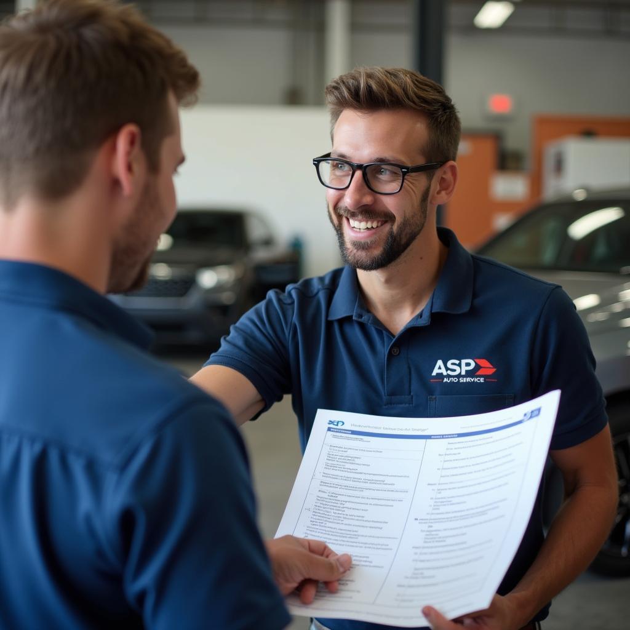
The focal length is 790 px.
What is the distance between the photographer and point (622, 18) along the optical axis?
1380 cm

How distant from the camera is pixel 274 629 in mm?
751

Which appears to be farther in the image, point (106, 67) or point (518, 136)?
point (518, 136)

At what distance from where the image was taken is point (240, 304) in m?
7.42

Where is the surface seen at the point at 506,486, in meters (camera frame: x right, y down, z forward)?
(0.28, 0.25, 1.15)

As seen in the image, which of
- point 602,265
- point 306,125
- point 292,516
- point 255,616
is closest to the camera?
point 255,616

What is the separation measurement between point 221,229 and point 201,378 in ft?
22.7

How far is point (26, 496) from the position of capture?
71 cm

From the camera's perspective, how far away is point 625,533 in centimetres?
315

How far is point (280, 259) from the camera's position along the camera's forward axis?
8656 millimetres

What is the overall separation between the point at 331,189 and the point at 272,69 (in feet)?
40.1

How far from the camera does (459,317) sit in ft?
5.21

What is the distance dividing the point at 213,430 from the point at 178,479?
0.06m

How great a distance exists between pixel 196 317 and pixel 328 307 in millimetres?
5538

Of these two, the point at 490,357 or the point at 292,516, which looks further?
the point at 490,357

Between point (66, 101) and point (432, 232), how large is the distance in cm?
107

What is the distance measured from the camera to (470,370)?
1528mm

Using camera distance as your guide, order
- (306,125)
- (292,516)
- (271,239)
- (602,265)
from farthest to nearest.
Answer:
(306,125), (271,239), (602,265), (292,516)

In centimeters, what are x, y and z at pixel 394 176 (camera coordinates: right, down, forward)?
(16, -28, 162)

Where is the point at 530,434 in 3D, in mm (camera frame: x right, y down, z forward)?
(316, 176, 1169)

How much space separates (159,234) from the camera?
0.91 m

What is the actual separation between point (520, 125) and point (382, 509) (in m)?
13.6

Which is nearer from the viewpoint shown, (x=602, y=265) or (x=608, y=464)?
(x=608, y=464)
